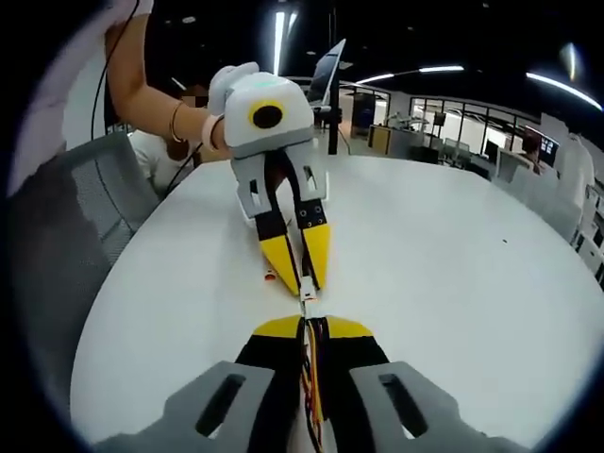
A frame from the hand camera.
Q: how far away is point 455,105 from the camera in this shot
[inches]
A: About 147.6 in
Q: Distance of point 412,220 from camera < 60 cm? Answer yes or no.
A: Yes
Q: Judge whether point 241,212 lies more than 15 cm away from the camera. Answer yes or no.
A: Yes
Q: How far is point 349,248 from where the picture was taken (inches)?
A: About 8.3 in
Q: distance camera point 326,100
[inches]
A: About 19.3 in
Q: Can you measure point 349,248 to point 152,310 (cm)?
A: About 20.5 cm
